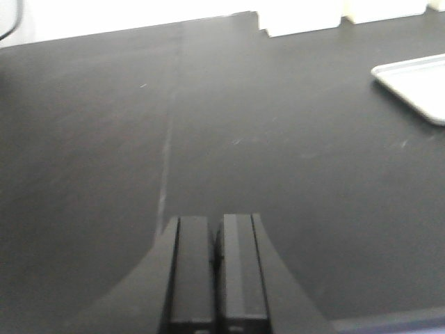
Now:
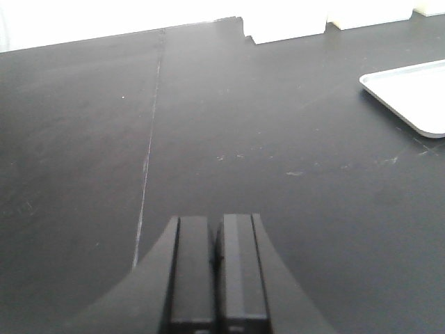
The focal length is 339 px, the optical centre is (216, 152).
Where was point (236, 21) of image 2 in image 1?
[251, 16]
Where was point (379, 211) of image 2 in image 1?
[387, 189]
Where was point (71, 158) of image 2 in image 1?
[96, 140]
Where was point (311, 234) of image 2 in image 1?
[322, 209]
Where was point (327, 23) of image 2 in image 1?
[342, 17]
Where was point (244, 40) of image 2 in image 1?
[259, 33]
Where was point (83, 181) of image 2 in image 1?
[108, 161]
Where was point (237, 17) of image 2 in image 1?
[252, 12]
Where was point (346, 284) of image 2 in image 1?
[353, 252]
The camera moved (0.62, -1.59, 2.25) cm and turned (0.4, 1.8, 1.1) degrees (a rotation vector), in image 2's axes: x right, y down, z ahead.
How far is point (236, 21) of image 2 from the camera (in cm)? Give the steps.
Match in image 1: (251, 16)
Lens distortion: small
Corrected for the turn = (251, 16) rotated by (-0.4, -1.8, -1.1) degrees = (238, 19)
Parallax in x = 238 − 236 = 2 px, too small to triangulate
Depth by eye ≈ 75.0 cm
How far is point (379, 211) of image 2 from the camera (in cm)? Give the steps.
Match in image 1: (387, 189)
Lens distortion: small
Corrected for the turn = (387, 189) rotated by (-0.4, -1.8, -1.1) degrees = (375, 188)
Parallax in y = 188 − 211 = -23 px
Pixels from centre = 188 − 152 = 36 px
Depth = (focal length × move down − pixels from centre × move ahead) / parallax = (339 × (-1.59) − 36 × 2.25) / (-23) = (-539.01 − 81) / (-23) = -620.01 / (-23) = 27.0 cm
